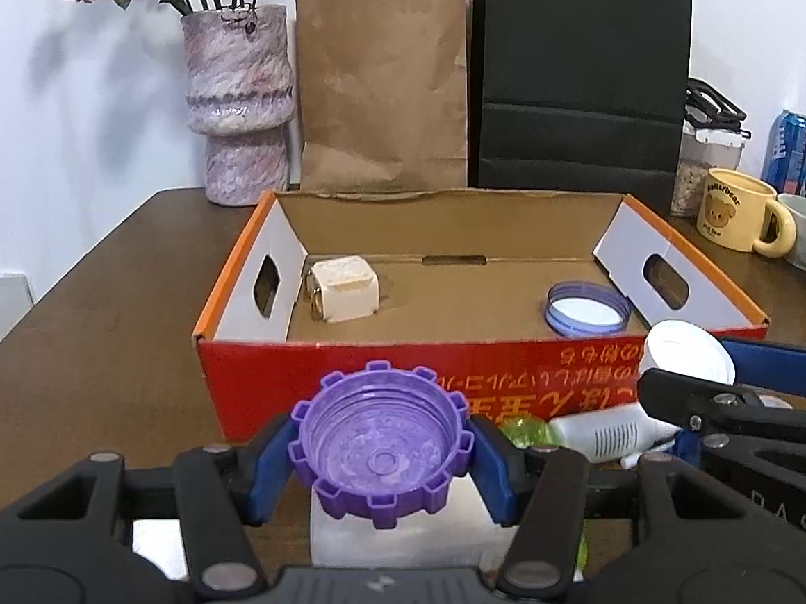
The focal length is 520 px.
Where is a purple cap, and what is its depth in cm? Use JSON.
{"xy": [381, 443], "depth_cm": 14.8}
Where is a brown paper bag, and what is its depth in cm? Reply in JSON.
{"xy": [381, 52], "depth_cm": 56.6}
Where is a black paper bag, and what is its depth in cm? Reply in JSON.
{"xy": [581, 37], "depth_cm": 49.8}
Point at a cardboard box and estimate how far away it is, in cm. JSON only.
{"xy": [465, 265], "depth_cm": 46.8}
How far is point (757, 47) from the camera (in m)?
0.564
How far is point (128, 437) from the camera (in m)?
0.280
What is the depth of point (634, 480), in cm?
9.3
